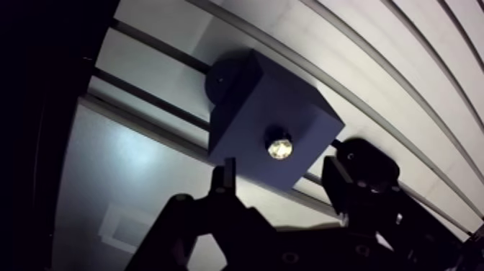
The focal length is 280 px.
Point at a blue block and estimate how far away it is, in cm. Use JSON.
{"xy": [259, 108], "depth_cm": 18.2}
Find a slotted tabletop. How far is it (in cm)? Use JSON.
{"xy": [130, 166], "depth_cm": 27.4}
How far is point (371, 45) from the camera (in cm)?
23.0
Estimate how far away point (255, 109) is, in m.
0.182
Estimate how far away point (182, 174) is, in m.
0.283
